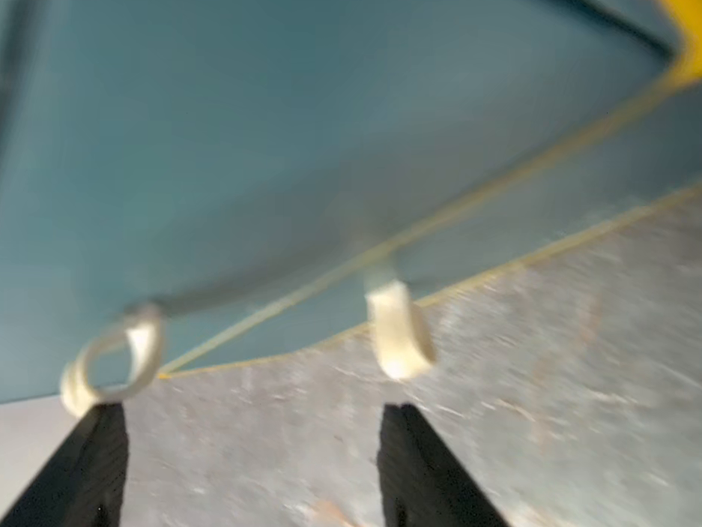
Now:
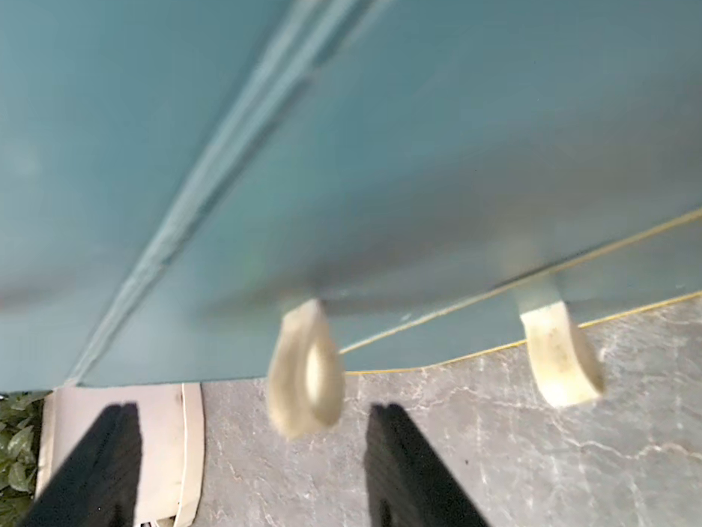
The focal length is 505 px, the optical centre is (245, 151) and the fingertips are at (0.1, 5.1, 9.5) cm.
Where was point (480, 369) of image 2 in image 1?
[348, 348]
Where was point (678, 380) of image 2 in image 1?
[503, 343]
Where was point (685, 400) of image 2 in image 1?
[508, 360]
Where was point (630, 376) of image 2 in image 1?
[467, 343]
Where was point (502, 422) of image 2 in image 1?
[366, 396]
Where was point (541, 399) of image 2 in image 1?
[386, 372]
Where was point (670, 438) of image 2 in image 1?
[496, 395]
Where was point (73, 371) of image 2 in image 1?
out of view
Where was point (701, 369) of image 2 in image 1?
[520, 331]
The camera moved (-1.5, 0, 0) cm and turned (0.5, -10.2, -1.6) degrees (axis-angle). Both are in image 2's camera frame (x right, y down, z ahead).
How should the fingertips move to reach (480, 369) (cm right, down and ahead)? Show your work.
Same point in image 1: (348, 348)
Lens distortion: small
Corrected for the turn = (348, 348) rotated by (-0.5, 10.2, 1.6) degrees = (441, 368)
Disparity in x = 441 - 480 = -39 px
Pixels from centre = 441 - 245 = 196 px
Depth = (focal length * move right - pixels from centre * move ahead) / disparity = (505 * (-1.5) - 196 * 0) / (-39) = (-757.5 - 0) / (-39) = -757.5 / (-39) = 19.4 cm
Right of the camera ~ 9.0 cm
Down from the camera ~ 7.8 cm
Offset = (right, down, depth) - fingertips = (9.0, 7.8, 19.4) - (0.1, 5.1, 9.5) = (8.9, 2.7, 9.9) cm
Between the fingers? no
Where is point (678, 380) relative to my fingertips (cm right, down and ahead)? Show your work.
Same point in image 1: (503, 343)
Lens distortion: small
Corrected for the turn = (503, 343) rotated by (-0.5, 10.2, 1.6) degrees = (624, 380)
Disparity in x = 624 - 678 = -54 px
Pixels from centre = 624 - 245 = 379 px
Depth = (focal length * move right - pixels from centre * move ahead) / disparity = (505 * (-1.5) - 379 * 0) / (-54) = (-757.5 - 0) / (-54) = -757.5 / (-54) = 14.0 cm
Right of the camera ~ 12.0 cm
Down from the camera ~ 6.0 cm
Offset = (right, down, depth) - fingertips = (12.0, 6.0, 14.0) - (0.1, 5.1, 9.5) = (11.9, 0.9, 4.5) cm
Between the fingers? no
